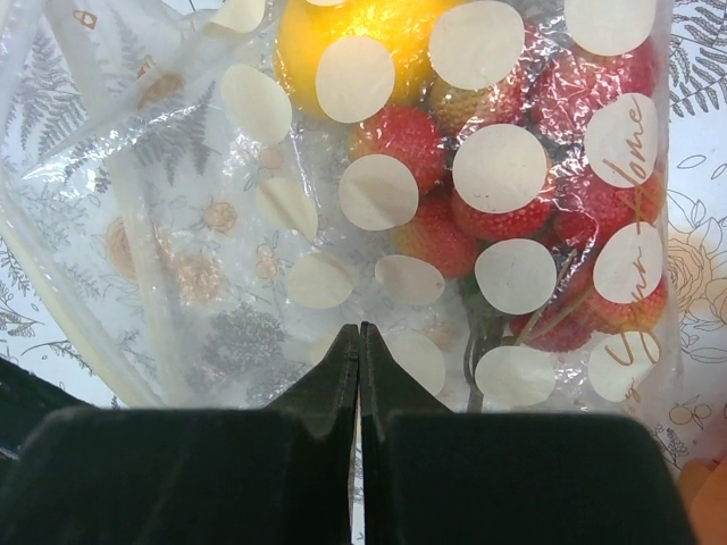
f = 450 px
Is the gap between the camera and the spot at pixel [656, 164] smaller than 27 centimeters? (yes/no)
yes
Depth to the spot at pixel [627, 375], please. Reply in plain English.
About 16.9 centimeters.
More than 5 centimeters between the camera and the spot at pixel [282, 429]? (yes/no)
no
distance from camera to the spot at pixel [406, 175]? Reply in plain English.
Roughly 15.3 centimeters.
How far into the scene is the spot at pixel [269, 41], counting from the camera? Reply in plain English.
16.7 centimeters or so.
10 centimeters — is the spot at pixel [17, 203] closer than that to the camera? (yes/no)
no
Between the spot at pixel [17, 203] and the spot at pixel [109, 402], how far is it? Reply in plain English.
roughly 13.4 centimeters
